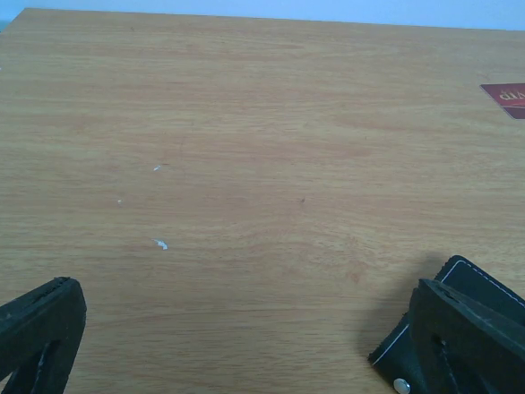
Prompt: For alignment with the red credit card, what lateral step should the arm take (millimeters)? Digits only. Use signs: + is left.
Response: -249

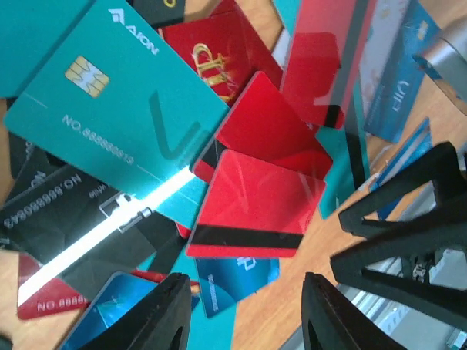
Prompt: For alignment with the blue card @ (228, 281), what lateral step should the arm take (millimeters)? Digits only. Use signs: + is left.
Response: 10

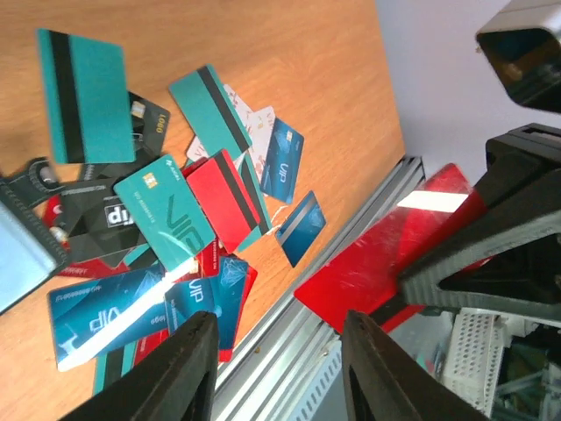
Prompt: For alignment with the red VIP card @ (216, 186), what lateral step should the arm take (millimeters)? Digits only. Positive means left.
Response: 60

